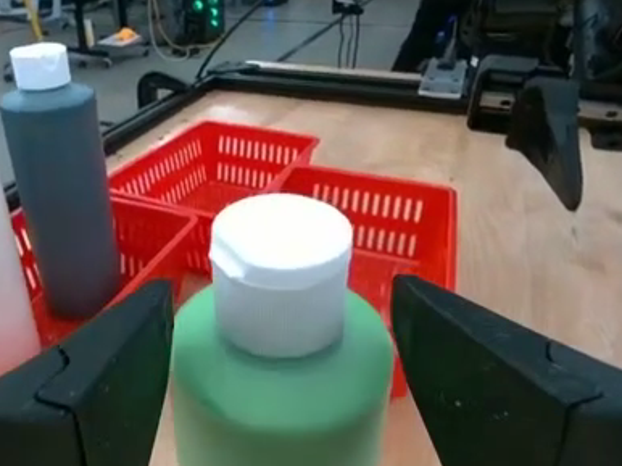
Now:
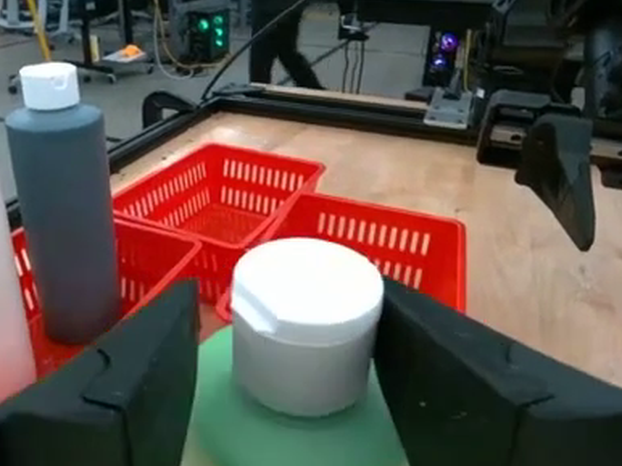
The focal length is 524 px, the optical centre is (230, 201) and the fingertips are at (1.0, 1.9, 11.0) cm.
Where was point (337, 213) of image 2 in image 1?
[331, 184]
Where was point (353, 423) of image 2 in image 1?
[330, 362]
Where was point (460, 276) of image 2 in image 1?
[451, 241]
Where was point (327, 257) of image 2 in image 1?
[302, 208]
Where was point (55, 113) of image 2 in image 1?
[47, 93]
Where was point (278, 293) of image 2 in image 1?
[253, 241]
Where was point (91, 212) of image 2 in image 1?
[86, 190]
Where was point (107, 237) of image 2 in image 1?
[104, 215]
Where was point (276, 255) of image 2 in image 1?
[253, 208]
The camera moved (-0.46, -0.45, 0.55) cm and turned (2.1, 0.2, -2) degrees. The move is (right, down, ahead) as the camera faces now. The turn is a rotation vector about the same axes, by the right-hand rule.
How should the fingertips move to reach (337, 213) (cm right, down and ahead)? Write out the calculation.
Match in image 1: (331, 184)
Lens distortion: small
Corrected for the turn = (331, 184) rotated by (-2.1, -0.2, 2) degrees = (329, 207)
Shift in x = 329 - 337 = -8 px, too small to triangulate
Estimated depth ≈ 36.4 cm
Right of the camera = (x - centre x) × depth / focal length = (337 - 230) × 36.4 / 524 = 7.4 cm
Down from the camera = (y - centre y) × depth / focal length = (213 - 201) × 36.4 / 524 = 0.8 cm
From the fingertips = (right, down, depth) - fingertips = (7.4, 0.8, 36.4) - (1.0, 1.9, 11.0) = (6.4, -1.1, 25.4) cm
Between the fingers? no
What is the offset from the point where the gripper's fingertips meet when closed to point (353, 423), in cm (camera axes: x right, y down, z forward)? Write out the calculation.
Match in image 1: (330, 362)
Lens distortion: small
Corrected for the turn = (330, 362) rotated by (-2.1, -0.2, 2) degrees = (323, 387)
Shift in y = 387 - 423 = -36 px
Pixels from centre = 387 - 201 = 186 px
Depth = (focal length × move down - pixels from centre × move ahead) / shift = (524 × (-0.45) - 186 × 0.55) / (-36) = (-235.8 - 102.3) / (-36) = -338.1 / (-36) = 9.4 cm
Right of the camera = (x - centre x) × depth / focal length = (353 - 230) × 9.4 / 524 = 2.2 cm
Down from the camera = (y - centre y) × depth / focal length = (423 - 201) × 9.4 / 524 = 4.0 cm
From the fingertips = (right, down, depth) - fingertips = (2.2, 4.0, 9.4) - (1.0, 1.9, 11.0) = (1.2, 2.1, -1.6) cm
Between the fingers? maybe
